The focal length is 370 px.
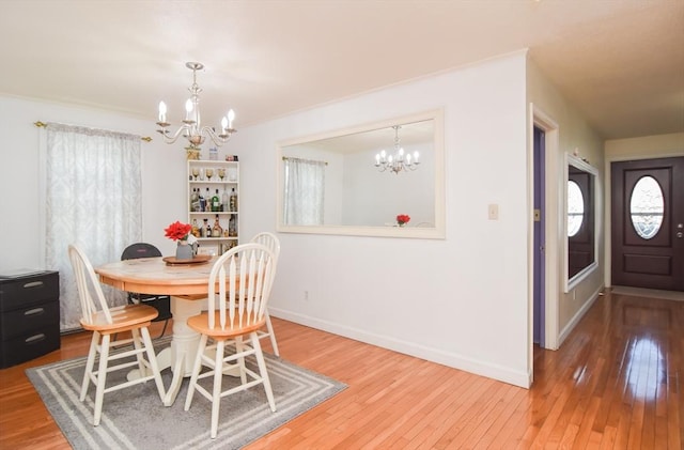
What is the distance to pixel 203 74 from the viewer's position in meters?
3.01

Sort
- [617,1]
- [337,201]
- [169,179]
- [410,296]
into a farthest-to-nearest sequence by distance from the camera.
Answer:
[169,179], [337,201], [410,296], [617,1]

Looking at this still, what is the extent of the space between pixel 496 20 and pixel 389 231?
69.2 inches

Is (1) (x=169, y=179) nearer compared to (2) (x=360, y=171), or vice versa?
(2) (x=360, y=171)

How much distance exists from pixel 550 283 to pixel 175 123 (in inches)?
177

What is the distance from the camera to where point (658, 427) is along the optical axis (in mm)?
2109

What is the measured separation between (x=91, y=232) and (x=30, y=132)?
1100 millimetres

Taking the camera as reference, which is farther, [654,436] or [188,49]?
[188,49]

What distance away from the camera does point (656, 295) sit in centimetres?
542

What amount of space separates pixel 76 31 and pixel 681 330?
5.86 metres

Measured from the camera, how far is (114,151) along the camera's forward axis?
4.07 metres

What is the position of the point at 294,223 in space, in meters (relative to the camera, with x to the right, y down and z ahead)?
(-0.54, -0.01, 4.21)

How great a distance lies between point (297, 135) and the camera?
13.5 feet

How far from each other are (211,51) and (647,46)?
299 centimetres

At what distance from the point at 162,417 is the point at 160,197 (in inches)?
116

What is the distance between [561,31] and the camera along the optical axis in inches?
90.9

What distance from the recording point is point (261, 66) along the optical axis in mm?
2877

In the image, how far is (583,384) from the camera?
8.66ft

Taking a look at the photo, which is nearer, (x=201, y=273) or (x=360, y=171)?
(x=201, y=273)

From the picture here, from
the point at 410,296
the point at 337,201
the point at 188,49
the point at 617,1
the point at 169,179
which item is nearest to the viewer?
the point at 617,1

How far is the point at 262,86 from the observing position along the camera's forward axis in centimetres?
330

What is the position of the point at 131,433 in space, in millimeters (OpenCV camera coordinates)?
(-1139, 1130, 2014)

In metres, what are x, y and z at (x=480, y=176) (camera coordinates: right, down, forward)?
(1.04, -0.36, 2.79)
